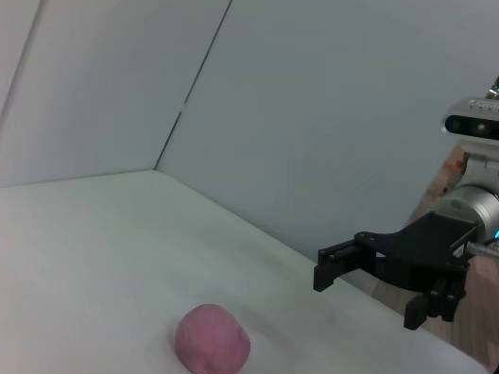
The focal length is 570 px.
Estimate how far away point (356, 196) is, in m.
0.833
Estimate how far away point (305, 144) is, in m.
0.852
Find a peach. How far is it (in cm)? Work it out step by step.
Location: (214, 340)
Endpoints: (183, 364), (238, 324)
Size in pixels = √((238 - 183)² + (364 - 324)²) = 68 px
Physical size ≈ 5.5 cm
Depth = focal length · physical size / size in pixels = 570 · 5.5 / 68 = 46.1 cm
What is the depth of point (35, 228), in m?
0.576
